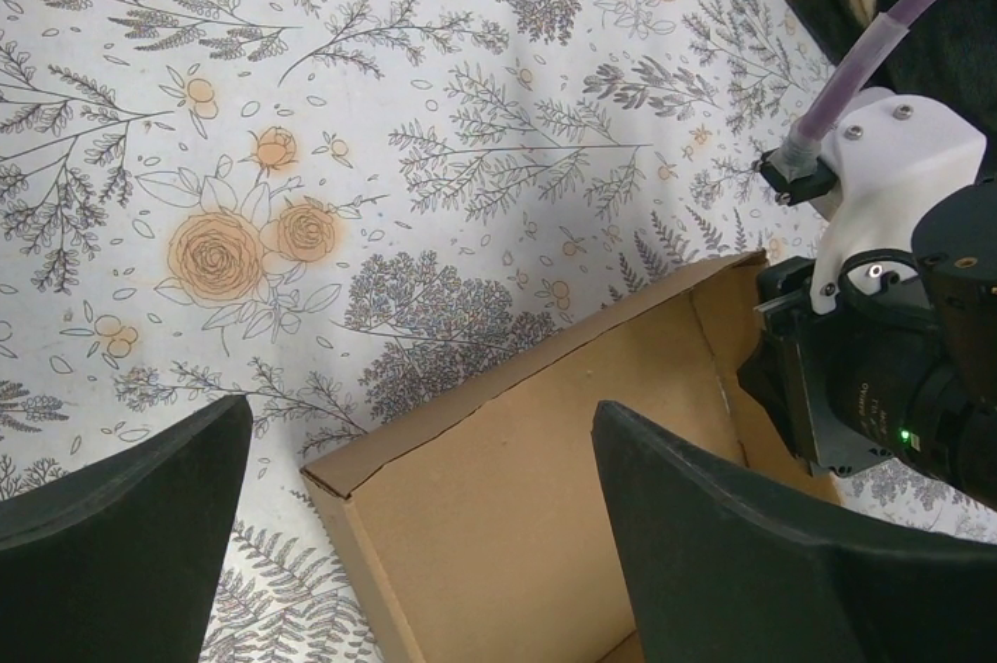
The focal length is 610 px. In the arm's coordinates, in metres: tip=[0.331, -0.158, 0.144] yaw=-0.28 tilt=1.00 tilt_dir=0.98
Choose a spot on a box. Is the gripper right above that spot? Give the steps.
Box: at (457, 497)
Where the gripper would land: (296, 389)
Error right in the image: about 0.080 m
Error up in the image: about -0.055 m
Image right, in the arm's axes = (cos(yaw), sin(yaw)) = (cos(-0.28), sin(-0.28)) = (0.961, -0.276)
Image up, in the arm's axes = (-sin(yaw), cos(yaw)) = (0.276, 0.961)
Move = error right * image right + error up * image up = 0.080 * (0.961, -0.276) + (-0.055) * (0.276, 0.961) = (0.062, -0.075) m
Goal = tip + move = (0.331, -0.158) + (0.062, -0.075) = (0.393, -0.233) m
Length of the move = sqrt(0.062^2 + (-0.075)^2) = 0.097 m
Lined up (within 0.02 m)? 0.097 >= 0.02, so no
